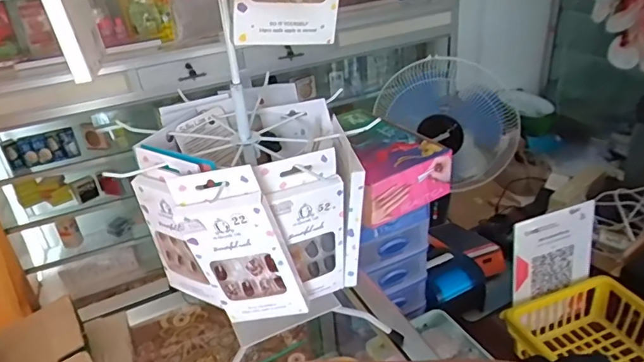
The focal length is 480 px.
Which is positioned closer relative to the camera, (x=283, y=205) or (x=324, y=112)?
(x=283, y=205)

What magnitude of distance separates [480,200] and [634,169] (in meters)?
1.108

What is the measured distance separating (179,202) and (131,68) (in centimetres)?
141.8

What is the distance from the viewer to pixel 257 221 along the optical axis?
1.137 ft

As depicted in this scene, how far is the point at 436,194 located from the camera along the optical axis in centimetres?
65.1

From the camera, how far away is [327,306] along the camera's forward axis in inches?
19.33

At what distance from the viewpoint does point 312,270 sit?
1.388ft

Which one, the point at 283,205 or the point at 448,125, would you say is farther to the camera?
the point at 448,125

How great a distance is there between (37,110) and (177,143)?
57.78 inches

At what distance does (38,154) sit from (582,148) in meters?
2.358

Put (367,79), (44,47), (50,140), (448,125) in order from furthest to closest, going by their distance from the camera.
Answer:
(367,79), (44,47), (50,140), (448,125)

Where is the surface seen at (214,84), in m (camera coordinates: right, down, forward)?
(-0.385, -0.346, 1.724)

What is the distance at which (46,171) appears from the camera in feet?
5.750

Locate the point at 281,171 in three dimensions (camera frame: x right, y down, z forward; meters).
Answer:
(-0.031, -0.007, 0.366)

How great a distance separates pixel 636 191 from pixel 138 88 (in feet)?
4.839

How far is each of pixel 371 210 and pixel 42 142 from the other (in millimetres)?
1474

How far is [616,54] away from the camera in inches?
35.11

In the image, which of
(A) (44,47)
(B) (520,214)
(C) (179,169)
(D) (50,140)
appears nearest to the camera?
(C) (179,169)

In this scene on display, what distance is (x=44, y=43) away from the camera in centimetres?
188.0

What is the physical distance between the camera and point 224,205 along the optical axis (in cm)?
34.5

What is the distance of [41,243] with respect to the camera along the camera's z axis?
2.059 metres

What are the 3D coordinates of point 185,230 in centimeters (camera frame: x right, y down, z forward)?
(-10.1, 3.7, 35.7)

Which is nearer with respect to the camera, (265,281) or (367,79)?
(265,281)
